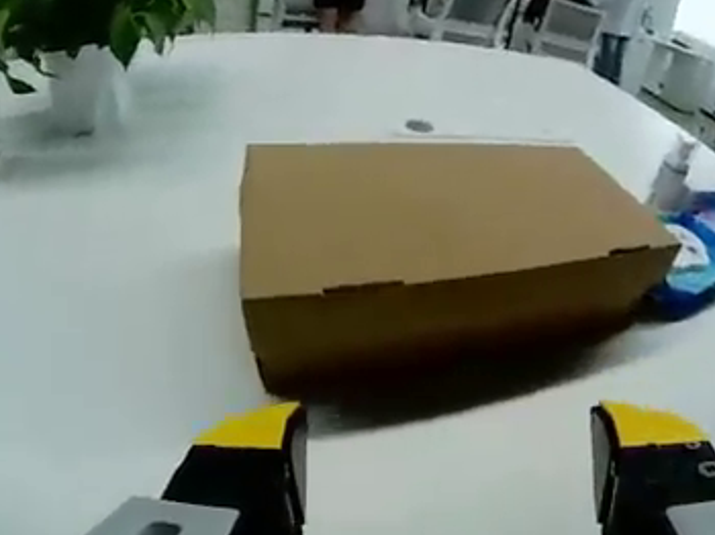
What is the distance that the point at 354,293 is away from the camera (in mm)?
203

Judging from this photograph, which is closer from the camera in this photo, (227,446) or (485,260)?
(227,446)

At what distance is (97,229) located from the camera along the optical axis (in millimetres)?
358

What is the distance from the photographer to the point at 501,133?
57.7 cm

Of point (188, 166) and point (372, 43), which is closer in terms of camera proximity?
point (188, 166)

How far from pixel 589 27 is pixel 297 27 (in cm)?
218.9

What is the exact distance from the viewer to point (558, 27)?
2.52m

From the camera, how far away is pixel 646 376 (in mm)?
268

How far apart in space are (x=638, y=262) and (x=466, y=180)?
0.433 ft

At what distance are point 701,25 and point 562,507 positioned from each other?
5845 mm

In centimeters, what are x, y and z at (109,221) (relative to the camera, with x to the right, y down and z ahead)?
(-24.5, -3.6, 36.8)

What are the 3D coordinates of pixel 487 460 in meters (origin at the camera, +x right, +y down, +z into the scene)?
(0.070, 0.116, 0.228)

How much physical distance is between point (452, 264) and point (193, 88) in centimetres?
60.0

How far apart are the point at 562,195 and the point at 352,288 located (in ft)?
0.58

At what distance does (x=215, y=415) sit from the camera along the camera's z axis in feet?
0.80

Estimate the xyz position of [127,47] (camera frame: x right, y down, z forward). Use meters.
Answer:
(-0.265, -0.221, 0.377)

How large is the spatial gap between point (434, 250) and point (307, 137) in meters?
0.34

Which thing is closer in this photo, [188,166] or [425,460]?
[425,460]

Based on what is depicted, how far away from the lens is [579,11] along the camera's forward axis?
2406mm

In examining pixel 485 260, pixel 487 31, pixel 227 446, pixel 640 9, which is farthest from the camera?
pixel 640 9

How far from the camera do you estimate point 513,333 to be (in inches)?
10.40

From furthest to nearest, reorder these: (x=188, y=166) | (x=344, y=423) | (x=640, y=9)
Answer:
(x=640, y=9) → (x=188, y=166) → (x=344, y=423)

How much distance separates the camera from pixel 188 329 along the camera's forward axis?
28.9cm
